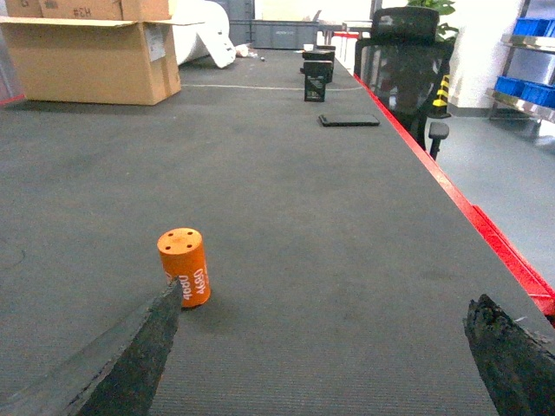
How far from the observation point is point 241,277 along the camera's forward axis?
16.78 inches

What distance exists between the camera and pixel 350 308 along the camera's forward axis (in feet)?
1.271

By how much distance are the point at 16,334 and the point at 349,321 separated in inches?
13.38

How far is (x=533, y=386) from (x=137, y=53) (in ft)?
4.028

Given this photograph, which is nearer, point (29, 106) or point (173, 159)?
point (173, 159)

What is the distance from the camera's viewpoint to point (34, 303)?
383 millimetres

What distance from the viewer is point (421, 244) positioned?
1.627ft

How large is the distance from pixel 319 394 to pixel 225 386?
8.4cm

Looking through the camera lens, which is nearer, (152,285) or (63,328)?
(63,328)

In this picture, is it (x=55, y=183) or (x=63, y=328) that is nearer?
(x=63, y=328)

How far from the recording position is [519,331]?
0.080 m

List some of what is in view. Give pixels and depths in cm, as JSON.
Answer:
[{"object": "orange cap", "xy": [185, 267], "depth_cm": 34.9}]

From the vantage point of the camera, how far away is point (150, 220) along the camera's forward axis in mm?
537

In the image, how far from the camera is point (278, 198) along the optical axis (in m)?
0.610

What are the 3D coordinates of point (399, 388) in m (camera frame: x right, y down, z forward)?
(0.104, 0.154, 0.309)

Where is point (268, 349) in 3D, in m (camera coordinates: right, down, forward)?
(-0.014, 0.130, 0.339)

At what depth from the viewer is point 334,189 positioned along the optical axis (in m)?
0.649

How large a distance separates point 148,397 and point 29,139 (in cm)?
100.2
